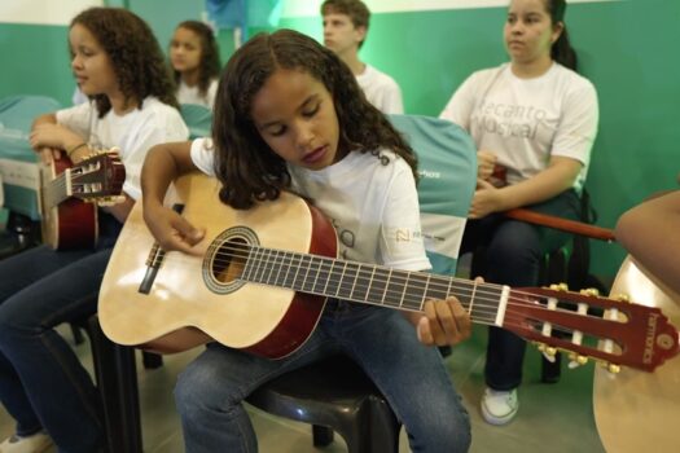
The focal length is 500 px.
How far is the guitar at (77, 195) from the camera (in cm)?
141.7
